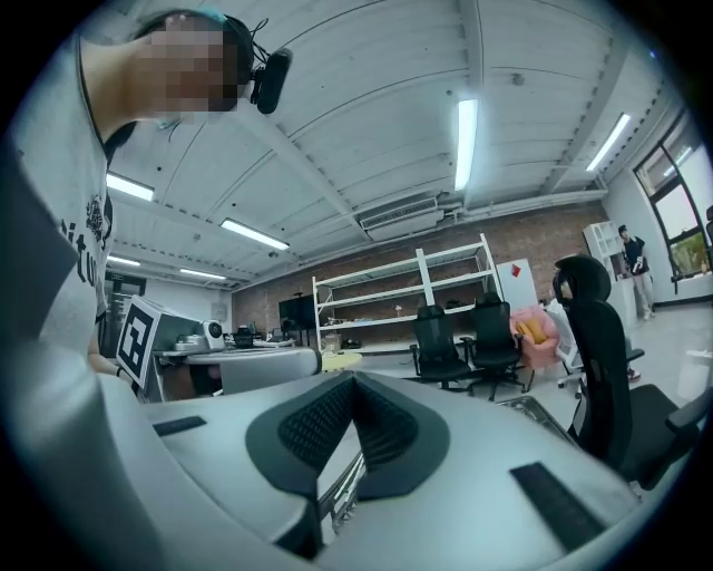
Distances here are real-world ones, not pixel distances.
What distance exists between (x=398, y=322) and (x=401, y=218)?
1732 mm

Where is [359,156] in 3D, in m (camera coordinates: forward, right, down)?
(1.634, 0.055, -1.424)

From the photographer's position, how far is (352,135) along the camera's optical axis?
1.362 metres

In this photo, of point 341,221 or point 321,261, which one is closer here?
point 341,221

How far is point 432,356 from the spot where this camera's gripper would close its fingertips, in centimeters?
203.9

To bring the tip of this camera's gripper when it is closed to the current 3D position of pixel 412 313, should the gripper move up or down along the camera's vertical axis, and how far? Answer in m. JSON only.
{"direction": "down", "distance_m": 0.467}

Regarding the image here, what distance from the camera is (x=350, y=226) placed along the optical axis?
9.918 ft

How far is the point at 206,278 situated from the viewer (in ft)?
13.254

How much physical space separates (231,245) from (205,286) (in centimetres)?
276.3

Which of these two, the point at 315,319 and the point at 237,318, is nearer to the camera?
the point at 315,319

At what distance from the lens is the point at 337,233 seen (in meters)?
3.198

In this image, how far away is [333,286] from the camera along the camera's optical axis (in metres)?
3.301

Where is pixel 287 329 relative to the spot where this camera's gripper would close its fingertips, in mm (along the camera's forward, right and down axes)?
(3282, -1405, 927)

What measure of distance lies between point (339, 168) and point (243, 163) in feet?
3.567

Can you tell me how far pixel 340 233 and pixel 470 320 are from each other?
9.007 feet

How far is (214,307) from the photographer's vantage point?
15.579 feet

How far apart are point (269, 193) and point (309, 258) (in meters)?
2.091

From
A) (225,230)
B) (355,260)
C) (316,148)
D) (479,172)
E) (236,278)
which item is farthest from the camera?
(236,278)

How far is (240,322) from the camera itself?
4.835 metres

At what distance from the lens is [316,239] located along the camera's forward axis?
3.310m

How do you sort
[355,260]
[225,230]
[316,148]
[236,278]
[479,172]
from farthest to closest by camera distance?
[236,278] > [355,260] > [225,230] > [479,172] > [316,148]

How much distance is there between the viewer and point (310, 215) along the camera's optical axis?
257.9cm

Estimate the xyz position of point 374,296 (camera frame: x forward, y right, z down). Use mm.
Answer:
(2525, 310, 190)

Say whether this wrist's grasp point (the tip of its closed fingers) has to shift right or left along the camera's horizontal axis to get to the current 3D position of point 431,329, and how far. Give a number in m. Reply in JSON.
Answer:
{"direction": "right", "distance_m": 0.914}

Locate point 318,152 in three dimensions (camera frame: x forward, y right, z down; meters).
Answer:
(1.504, -0.384, -1.391)

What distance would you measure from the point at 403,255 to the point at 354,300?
4.105 ft

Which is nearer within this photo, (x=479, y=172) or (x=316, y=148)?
(x=316, y=148)
